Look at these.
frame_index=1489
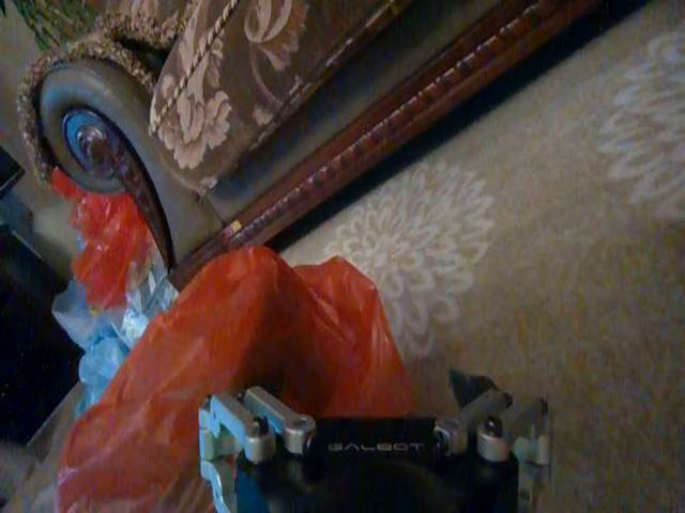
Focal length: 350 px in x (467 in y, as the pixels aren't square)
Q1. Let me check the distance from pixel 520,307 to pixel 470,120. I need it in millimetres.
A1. 437 millimeters

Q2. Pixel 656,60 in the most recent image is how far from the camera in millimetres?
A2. 524 millimeters

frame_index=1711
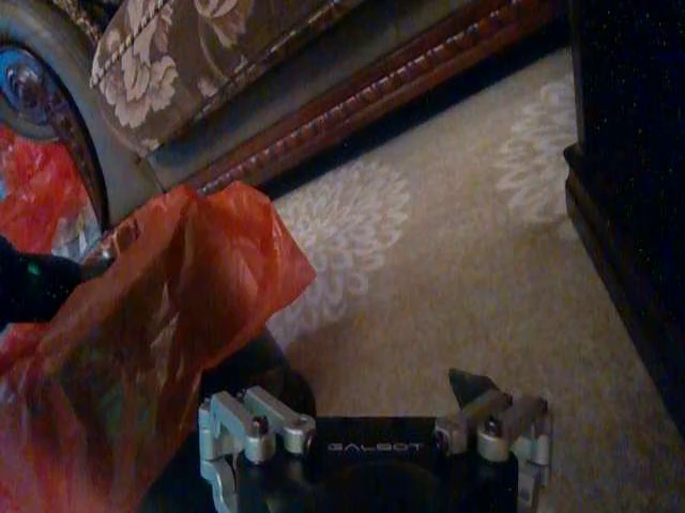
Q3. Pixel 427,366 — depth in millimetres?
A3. 430 millimeters

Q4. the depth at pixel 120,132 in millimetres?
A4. 771 millimeters

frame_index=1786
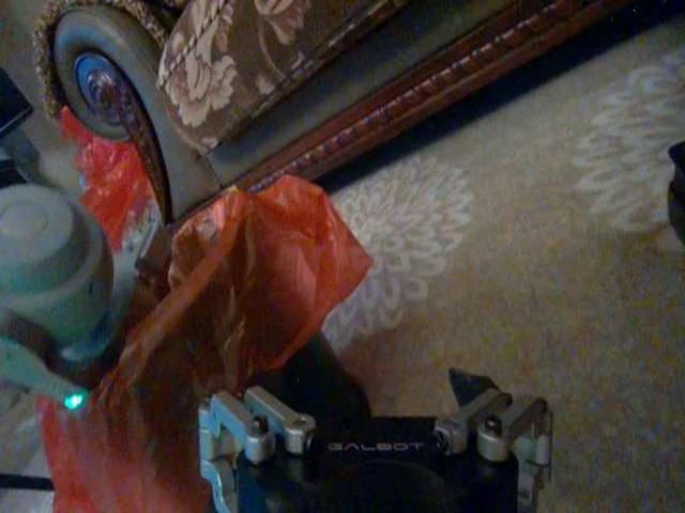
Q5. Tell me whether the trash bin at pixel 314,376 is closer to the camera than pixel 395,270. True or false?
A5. true

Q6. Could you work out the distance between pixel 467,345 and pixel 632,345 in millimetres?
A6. 167 millimeters

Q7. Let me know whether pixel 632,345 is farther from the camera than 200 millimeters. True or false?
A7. true

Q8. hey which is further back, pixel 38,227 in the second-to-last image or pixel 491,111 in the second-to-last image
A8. pixel 38,227 in the second-to-last image

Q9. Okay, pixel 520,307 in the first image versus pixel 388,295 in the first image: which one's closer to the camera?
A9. pixel 520,307 in the first image

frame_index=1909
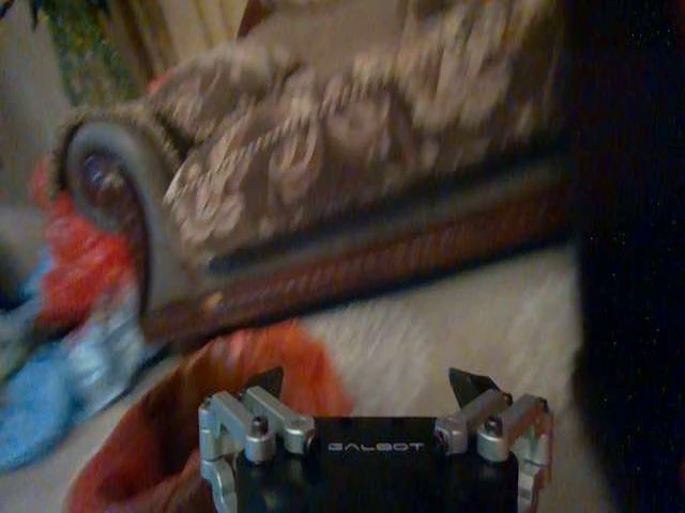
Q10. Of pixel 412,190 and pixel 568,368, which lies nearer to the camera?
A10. pixel 568,368

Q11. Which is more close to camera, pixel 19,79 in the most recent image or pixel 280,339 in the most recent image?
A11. pixel 280,339 in the most recent image

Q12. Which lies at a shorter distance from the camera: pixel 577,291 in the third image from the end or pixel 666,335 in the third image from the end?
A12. pixel 666,335 in the third image from the end

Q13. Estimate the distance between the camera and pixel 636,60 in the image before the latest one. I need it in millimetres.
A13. 596 millimeters

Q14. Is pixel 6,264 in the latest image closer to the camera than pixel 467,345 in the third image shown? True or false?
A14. false

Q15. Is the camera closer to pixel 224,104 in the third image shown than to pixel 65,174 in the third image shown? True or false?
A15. true

